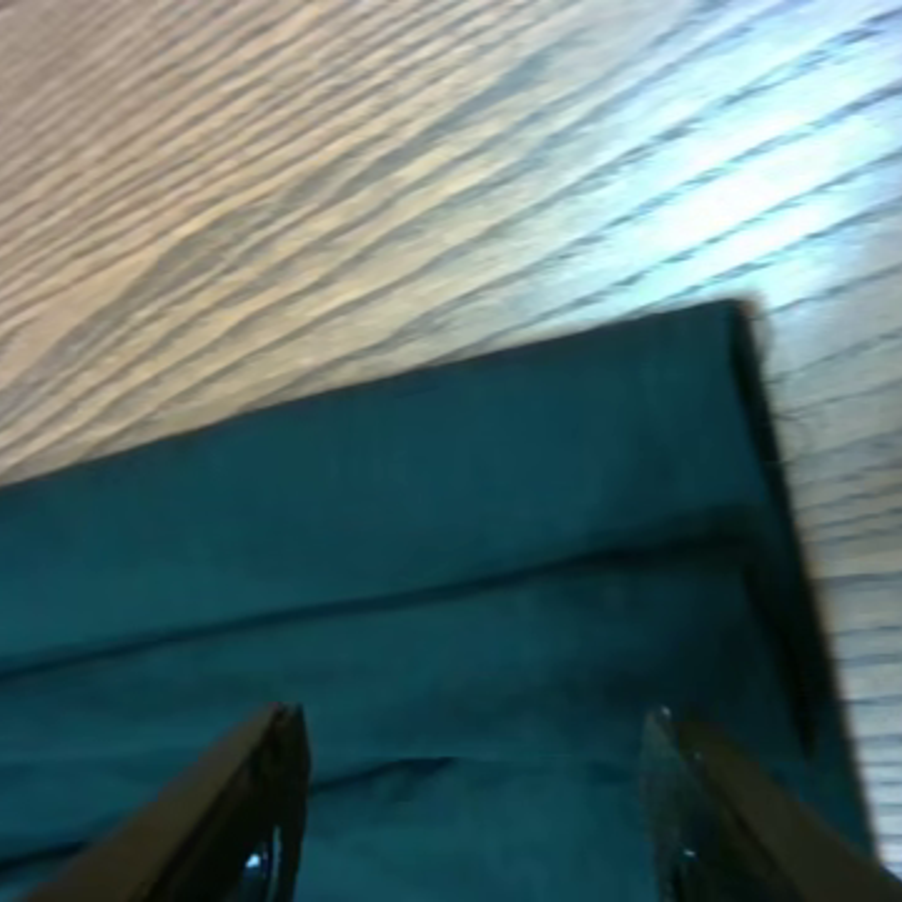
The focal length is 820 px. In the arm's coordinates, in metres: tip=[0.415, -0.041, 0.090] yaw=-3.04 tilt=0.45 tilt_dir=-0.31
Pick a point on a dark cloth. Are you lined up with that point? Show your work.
Dark cloth: at (464, 554)
Spot straight below the gripper: (645, 509)
Error right in the picture: about -0.043 m
Error up in the picture: about -0.018 m
Picture right, in the arm's axes = (cos(yaw), sin(yaw)) = (cos(-3.04), sin(-3.04)) = (-0.995, -0.101)
Picture up, in the arm's axes = (-sin(yaw), cos(yaw)) = (0.101, -0.995)
Move = error right * picture right + error up * picture up = -0.043 * (-0.995, -0.101) + (-0.018) * (0.101, -0.995) = (0.041, 0.022) m
New position = tip + move = (0.415, -0.041) + (0.041, 0.022) = (0.456, -0.019) m
Distance to move = sqrt(0.041^2 + 0.022^2) = 0.047 m
Lined up (within 0.02 m)? 0.047 >= 0.02, so no
